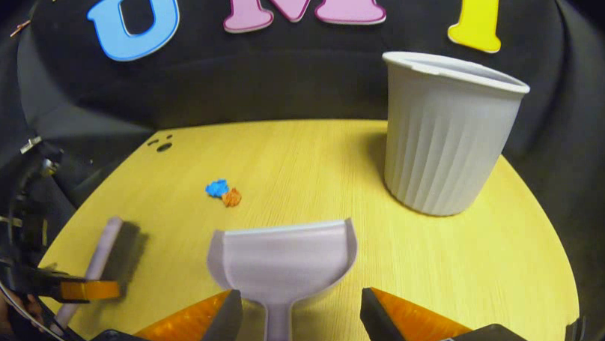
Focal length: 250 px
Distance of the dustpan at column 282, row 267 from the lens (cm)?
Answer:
28.5 centimeters
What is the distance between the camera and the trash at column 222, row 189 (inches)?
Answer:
16.5 inches
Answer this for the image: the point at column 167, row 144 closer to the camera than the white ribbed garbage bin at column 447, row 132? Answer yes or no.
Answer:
no
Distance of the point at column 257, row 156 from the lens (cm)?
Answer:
54.4 centimeters
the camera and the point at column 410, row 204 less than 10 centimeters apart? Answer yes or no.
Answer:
no
